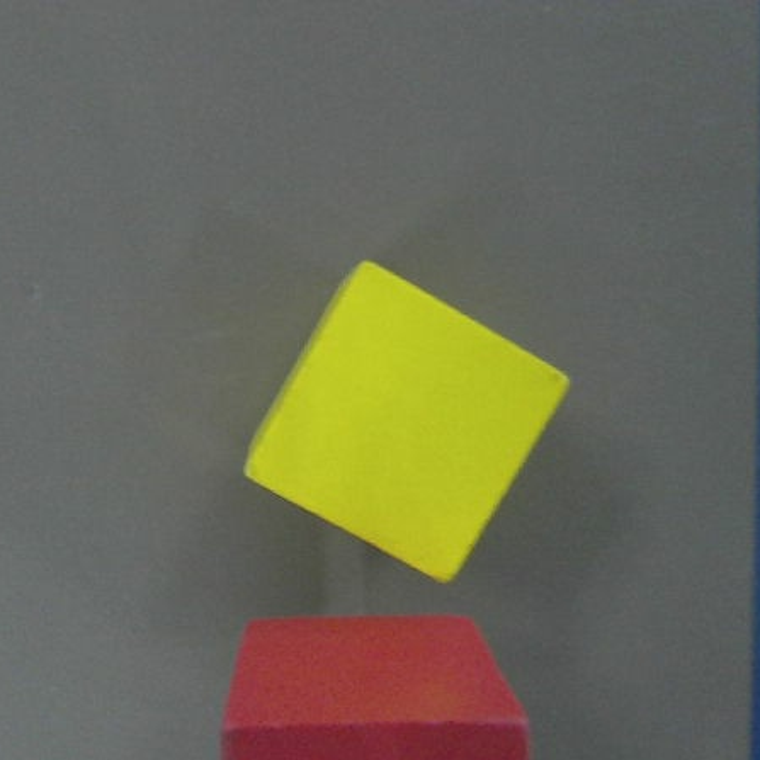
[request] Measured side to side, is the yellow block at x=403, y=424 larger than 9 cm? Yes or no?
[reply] No
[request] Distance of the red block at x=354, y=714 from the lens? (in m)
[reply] From where the picture was taken, the red block at x=354, y=714 is about 0.132 m away.
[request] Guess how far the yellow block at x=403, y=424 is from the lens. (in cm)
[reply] The distance between the lens and the yellow block at x=403, y=424 is 16.0 cm.
